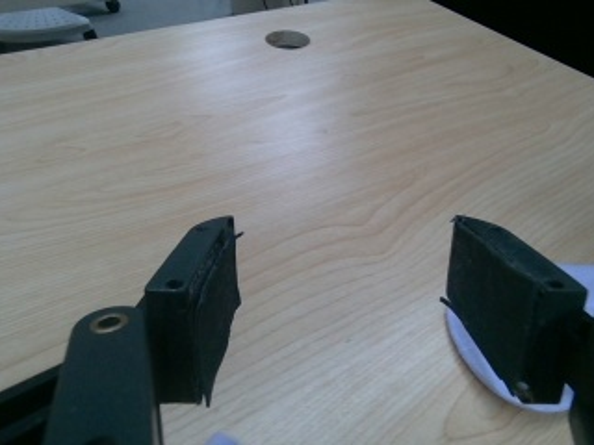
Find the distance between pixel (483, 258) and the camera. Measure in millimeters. 84 mm.
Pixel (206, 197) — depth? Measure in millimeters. 268 mm.
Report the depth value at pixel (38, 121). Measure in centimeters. 32 cm.
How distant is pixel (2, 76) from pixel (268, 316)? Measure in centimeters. 34 cm.
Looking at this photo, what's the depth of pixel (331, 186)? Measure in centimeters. 28 cm.
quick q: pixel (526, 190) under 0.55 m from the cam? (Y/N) Y.
